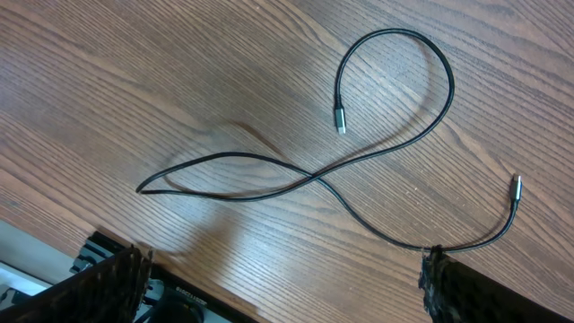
- the spot at column 116, row 33 z-depth (cm): 31.6
- depth gap the spot at column 137, row 193 vs the spot at column 484, row 74 (cm): 5.5
- the spot at column 484, row 74 to the spot at column 398, row 292 dist (cm): 29.6
- depth reading for the spot at column 301, row 76 (cm): 32.3
- the spot at column 398, row 292 vs the spot at column 267, row 72 nearer: spot at column 267, row 72
- viewer distance to the spot at column 203, row 36 (cm): 31.4
